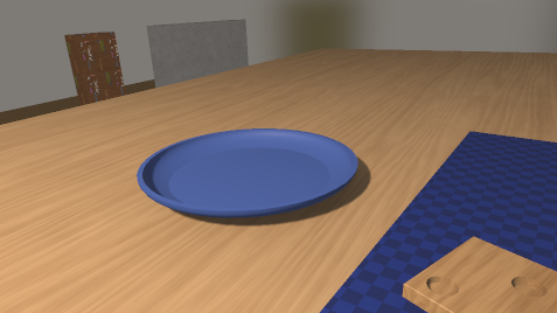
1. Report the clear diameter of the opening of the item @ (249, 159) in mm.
202
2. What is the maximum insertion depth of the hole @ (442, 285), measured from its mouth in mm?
4
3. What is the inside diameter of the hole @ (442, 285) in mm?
17
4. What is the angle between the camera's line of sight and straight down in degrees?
69
